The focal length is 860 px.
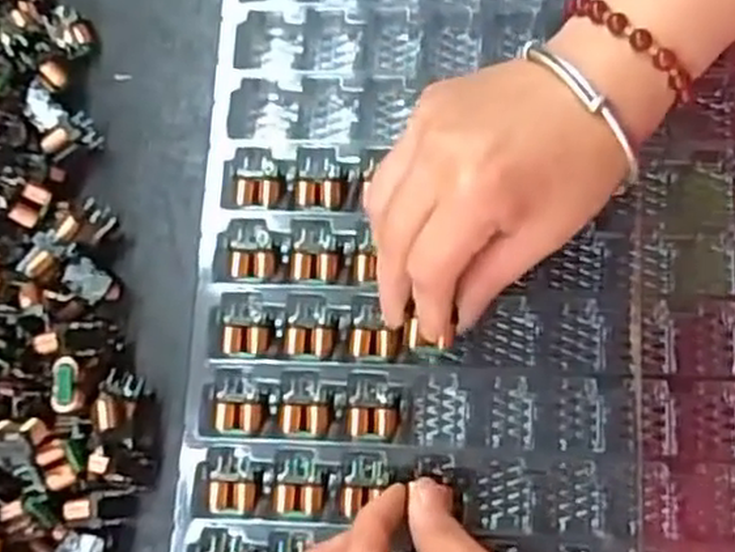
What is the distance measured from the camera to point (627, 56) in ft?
0.966

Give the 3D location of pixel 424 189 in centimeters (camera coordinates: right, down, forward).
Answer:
(2.0, -3.1, 29.8)

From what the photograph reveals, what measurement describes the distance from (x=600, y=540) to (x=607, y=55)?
7.52 inches

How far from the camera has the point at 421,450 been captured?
13.73 inches

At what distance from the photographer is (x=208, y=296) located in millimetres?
381

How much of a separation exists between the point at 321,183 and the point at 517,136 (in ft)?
0.382

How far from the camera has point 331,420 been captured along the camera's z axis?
363mm

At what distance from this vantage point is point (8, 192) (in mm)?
387

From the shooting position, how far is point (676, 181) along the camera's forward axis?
0.347 m

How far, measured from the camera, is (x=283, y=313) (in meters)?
0.373

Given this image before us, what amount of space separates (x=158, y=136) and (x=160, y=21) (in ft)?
0.190

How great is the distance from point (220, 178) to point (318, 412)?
110 millimetres

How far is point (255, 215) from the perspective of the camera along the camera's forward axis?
38.0cm

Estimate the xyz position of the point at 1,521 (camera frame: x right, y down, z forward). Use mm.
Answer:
(-143, 97, 366)

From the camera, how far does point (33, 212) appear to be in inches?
15.50

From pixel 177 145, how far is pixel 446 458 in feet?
0.629

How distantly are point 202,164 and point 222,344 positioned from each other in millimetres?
88

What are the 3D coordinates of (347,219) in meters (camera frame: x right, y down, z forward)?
(-0.008, -0.025, 0.371)
